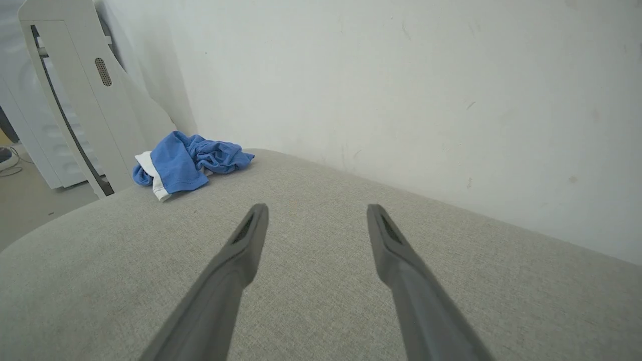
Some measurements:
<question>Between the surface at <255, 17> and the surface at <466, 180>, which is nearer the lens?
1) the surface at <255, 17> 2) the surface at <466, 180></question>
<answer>2</answer>
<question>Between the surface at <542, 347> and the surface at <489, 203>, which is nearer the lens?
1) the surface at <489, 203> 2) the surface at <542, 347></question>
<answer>2</answer>
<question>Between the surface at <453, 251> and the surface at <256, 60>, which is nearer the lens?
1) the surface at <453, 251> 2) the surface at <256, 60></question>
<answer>1</answer>
